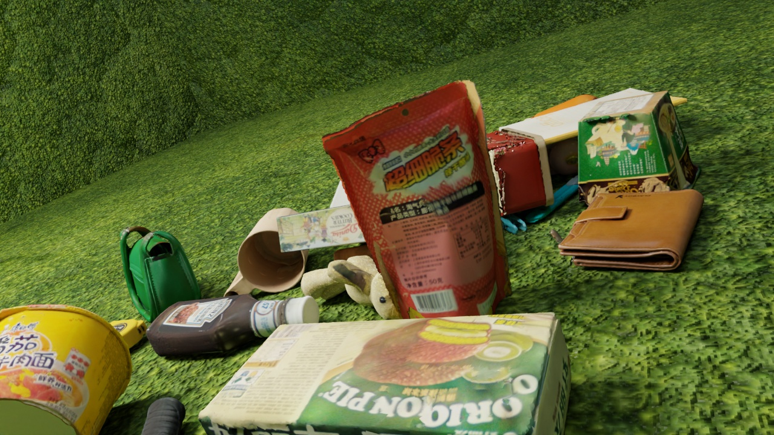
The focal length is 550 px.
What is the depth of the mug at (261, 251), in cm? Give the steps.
Opposite edges: (273, 209), (273, 293)
Actual size ≈ 11.1 cm
Apparent size = 293 - 209 = 84 px
Depth = focal length * actual size / apparent size = 550 * 11.1 / 84 = 72.7 cm
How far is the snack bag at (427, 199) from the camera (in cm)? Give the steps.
Opposite edges: (396, 103), (475, 315)
Actual size ≈ 19.2 cm
Apparent size = sqrt((475 - 396)^2 + (315 - 103)^2) = 226 px
Depth = focal length * actual size / apparent size = 550 * 19.2 / 226 = 46.7 cm
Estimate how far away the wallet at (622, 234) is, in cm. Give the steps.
Opposite edges: (560, 242), (689, 242)
Actual size ≈ 12.6 cm
Apparent size = 689 - 560 = 129 px
Depth = focal length * actual size / apparent size = 550 * 12.6 / 129 = 53.7 cm
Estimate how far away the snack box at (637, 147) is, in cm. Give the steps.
Opposite edges: (578, 185), (697, 167)
Actual size ≈ 13.7 cm
Apparent size = sqrt((697 - 578)^2 + (185 - 167)^2) = 120 px
Depth = focal length * actual size / apparent size = 550 * 13.7 / 120 = 62.8 cm
